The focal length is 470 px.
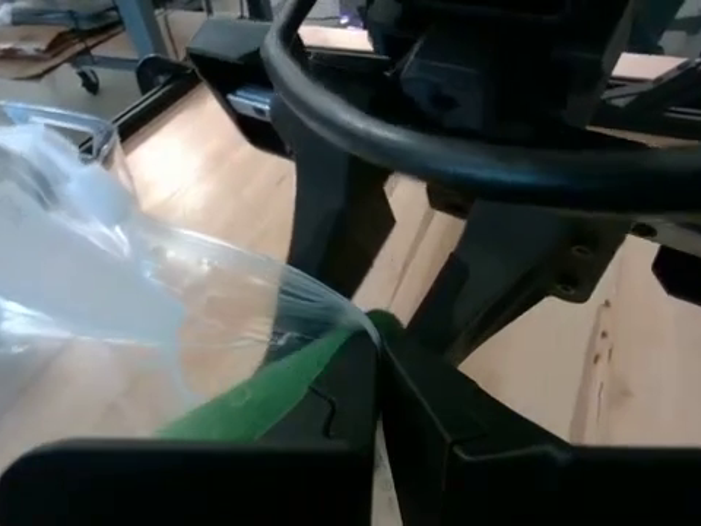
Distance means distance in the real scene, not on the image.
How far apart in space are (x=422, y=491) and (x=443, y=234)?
0.321 meters

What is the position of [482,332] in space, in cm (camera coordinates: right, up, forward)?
(3.4, -1.8, 12.6)

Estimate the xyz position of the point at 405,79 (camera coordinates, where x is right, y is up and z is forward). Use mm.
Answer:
(14, 48, 125)

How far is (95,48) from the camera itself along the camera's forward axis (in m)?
1.654

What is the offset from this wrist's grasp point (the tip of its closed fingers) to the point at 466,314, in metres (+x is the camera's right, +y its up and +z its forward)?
(0.024, 0.007, 0.010)

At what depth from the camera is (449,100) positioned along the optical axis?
123mm

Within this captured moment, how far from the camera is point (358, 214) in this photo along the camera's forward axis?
0.149 meters

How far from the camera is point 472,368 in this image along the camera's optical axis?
0.296m

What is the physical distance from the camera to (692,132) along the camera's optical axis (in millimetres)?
441

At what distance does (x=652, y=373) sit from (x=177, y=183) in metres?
0.409

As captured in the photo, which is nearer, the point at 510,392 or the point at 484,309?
the point at 484,309

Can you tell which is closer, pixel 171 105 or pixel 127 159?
pixel 127 159

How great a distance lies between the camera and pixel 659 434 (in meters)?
0.263

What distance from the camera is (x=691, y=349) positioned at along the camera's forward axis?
0.975ft

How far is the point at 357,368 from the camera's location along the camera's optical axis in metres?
0.082

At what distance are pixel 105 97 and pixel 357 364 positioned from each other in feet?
8.818

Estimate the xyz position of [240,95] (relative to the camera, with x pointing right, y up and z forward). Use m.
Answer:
(-0.037, 0.056, 0.158)

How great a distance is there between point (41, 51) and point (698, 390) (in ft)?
6.771

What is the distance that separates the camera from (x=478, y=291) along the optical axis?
119 millimetres

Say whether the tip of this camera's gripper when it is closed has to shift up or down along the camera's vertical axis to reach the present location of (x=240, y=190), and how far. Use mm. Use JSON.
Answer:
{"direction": "up", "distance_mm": 87}

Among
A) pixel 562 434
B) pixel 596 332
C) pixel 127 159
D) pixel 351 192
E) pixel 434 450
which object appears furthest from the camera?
pixel 127 159

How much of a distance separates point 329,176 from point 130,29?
1402 millimetres

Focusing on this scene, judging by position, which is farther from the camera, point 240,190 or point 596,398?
point 240,190

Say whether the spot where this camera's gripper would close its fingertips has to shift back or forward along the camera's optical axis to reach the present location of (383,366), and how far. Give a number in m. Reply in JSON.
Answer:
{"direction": "back", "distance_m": 0.022}

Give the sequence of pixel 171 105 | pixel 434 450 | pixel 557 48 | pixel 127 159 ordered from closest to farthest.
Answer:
pixel 434 450
pixel 557 48
pixel 127 159
pixel 171 105

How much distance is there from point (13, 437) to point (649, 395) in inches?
14.89

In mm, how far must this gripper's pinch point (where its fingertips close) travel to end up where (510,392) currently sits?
205
